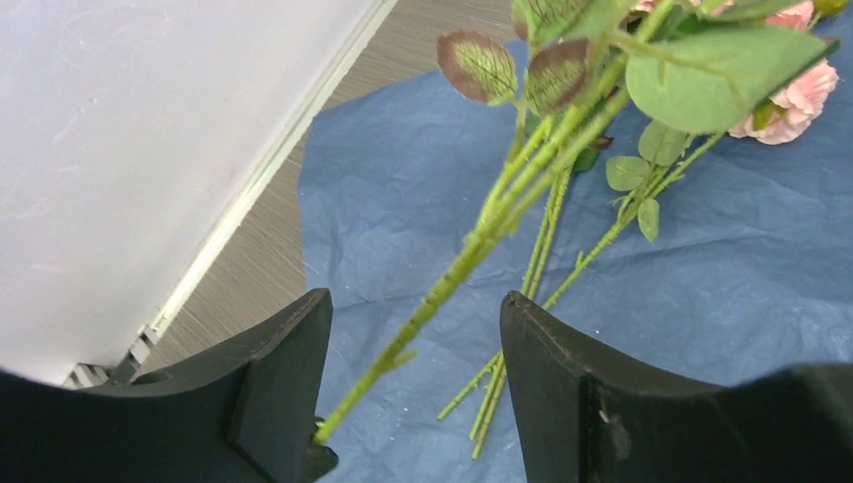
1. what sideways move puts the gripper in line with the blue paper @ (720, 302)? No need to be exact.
right 23 centimeters
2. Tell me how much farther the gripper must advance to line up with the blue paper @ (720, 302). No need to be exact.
9 centimeters
